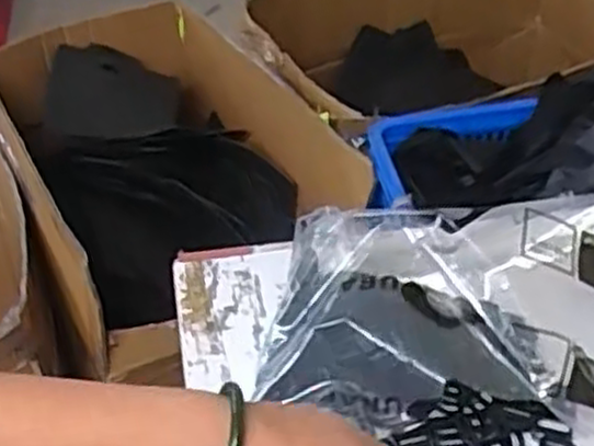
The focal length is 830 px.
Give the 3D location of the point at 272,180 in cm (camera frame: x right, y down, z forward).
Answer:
(-4.2, -6.8, 135.9)

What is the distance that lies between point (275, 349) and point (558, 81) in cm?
74.3

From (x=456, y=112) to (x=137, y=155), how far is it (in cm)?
48.1

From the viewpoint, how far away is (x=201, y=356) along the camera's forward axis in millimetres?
661

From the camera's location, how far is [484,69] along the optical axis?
1.77m

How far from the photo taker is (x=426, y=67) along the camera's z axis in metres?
1.71

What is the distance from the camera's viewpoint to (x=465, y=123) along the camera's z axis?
1.17m

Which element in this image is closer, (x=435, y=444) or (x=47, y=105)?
(x=435, y=444)

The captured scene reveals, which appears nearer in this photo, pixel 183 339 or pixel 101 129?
pixel 183 339

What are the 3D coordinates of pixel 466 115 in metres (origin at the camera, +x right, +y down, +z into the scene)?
(0.223, -0.142, 1.172)

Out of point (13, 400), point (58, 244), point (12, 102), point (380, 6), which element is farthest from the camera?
point (380, 6)

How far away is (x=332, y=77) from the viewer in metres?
1.66

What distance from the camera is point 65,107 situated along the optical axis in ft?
4.27

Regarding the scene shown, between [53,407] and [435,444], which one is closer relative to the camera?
[53,407]

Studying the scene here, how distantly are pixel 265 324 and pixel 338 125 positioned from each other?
0.57 m

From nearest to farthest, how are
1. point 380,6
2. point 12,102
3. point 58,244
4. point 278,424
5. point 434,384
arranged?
point 278,424 → point 434,384 → point 58,244 → point 12,102 → point 380,6

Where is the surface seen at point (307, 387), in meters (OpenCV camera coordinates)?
(0.007, 0.113, 0.569)

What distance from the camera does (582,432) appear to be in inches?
23.26

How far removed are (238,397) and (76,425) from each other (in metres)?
0.10

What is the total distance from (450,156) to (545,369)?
1.980ft

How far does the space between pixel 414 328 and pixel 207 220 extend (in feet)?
2.20

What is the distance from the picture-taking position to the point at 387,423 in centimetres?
56.4

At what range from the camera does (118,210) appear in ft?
4.14
